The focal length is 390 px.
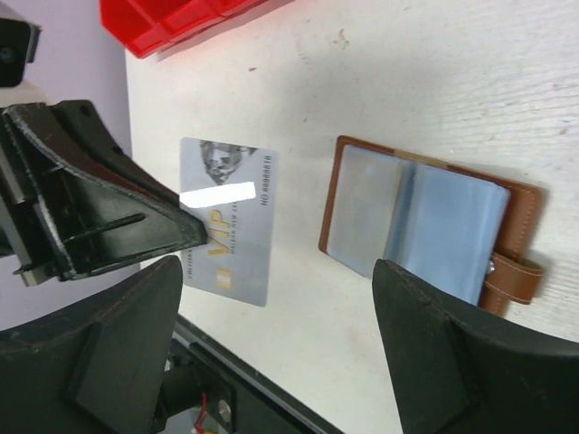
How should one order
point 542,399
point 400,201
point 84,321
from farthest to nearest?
point 400,201, point 84,321, point 542,399

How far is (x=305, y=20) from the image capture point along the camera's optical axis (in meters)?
0.345

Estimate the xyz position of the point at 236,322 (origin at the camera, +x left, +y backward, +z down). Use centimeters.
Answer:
(6.7, -49.9, 13.4)

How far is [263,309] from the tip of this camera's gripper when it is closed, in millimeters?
313

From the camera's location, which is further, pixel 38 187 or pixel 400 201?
pixel 400 201

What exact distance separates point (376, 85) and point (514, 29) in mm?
97

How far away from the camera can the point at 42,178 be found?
211mm

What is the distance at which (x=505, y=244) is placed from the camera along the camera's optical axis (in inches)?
9.09

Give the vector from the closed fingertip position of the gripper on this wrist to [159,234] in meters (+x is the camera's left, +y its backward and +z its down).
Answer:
(0.065, -0.063, -0.008)

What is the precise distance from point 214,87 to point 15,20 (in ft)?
0.901

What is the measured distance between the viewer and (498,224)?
0.732 ft

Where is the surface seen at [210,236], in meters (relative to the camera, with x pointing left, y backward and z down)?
(0.042, -0.211, 0.010)

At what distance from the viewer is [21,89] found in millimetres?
234

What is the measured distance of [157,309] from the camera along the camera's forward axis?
0.119m

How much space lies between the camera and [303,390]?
0.408 meters

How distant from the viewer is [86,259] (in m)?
0.222

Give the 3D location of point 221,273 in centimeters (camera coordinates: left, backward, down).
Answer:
(3.8, -21.8, 3.1)

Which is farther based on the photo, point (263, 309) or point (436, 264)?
point (263, 309)

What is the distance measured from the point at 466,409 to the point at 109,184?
19.3 cm

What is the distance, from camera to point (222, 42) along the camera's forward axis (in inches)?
17.74

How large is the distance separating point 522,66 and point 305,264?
23.9 centimetres

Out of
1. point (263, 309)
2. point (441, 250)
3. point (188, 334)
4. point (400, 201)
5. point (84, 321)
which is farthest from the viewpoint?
point (188, 334)

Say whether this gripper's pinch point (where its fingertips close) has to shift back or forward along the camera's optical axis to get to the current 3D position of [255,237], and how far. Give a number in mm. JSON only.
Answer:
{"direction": "forward", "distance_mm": 50}

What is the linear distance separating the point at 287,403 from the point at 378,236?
0.806ft

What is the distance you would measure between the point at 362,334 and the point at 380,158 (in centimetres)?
15.1

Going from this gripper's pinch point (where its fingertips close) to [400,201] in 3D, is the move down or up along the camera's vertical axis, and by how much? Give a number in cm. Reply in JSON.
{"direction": "up", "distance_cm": 2.9}

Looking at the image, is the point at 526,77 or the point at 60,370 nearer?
the point at 60,370
